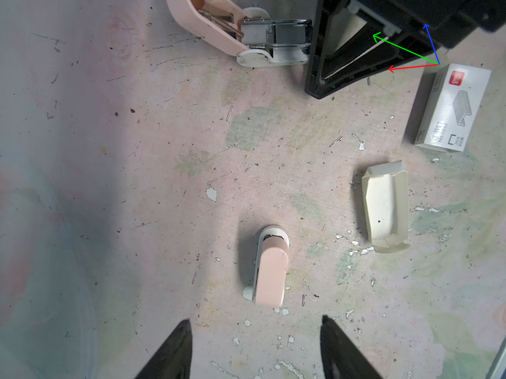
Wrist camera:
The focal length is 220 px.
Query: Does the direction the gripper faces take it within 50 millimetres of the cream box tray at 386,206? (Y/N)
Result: N
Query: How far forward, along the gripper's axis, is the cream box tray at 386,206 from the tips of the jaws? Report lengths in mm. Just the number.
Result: 102
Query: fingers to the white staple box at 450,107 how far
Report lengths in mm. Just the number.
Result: 199
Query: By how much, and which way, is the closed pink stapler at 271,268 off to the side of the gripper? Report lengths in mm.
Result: right 15
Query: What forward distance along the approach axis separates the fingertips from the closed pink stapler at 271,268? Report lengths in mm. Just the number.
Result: 76
